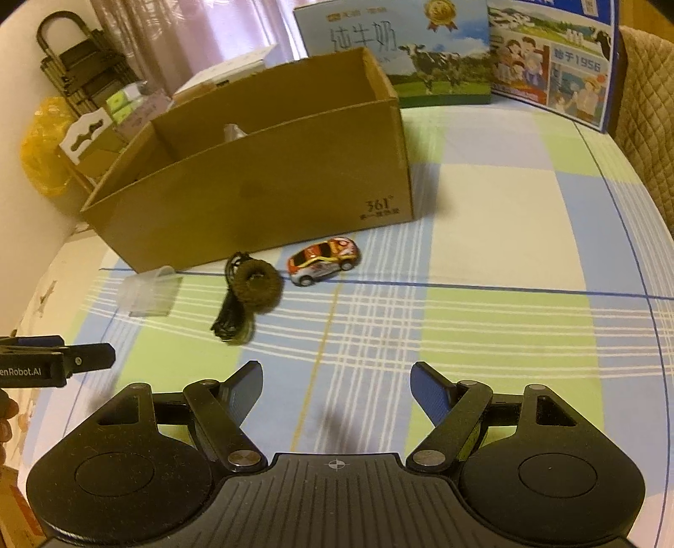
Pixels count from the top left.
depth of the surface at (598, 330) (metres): 0.19
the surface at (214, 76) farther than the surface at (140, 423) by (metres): 0.33
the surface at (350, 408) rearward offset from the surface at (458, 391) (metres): 0.12
